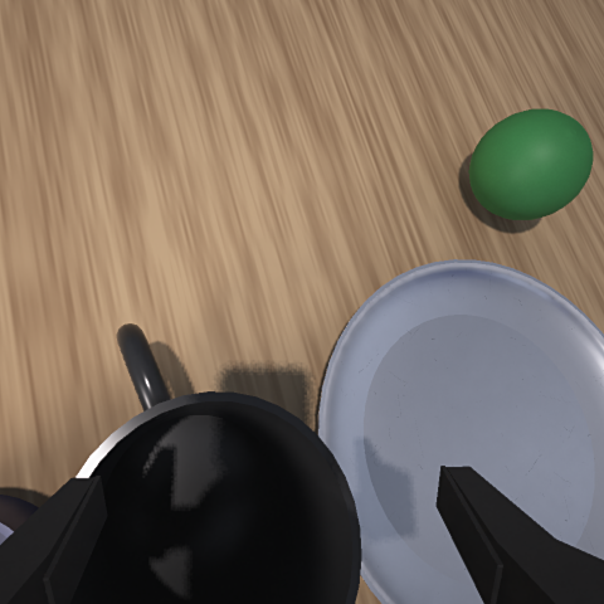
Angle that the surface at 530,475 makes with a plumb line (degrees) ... 90
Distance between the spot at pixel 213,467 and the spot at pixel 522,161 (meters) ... 0.236
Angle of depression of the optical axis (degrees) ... 66
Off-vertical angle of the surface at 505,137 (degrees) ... 27
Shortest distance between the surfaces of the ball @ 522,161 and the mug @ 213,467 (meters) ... 0.197
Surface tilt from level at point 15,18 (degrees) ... 0
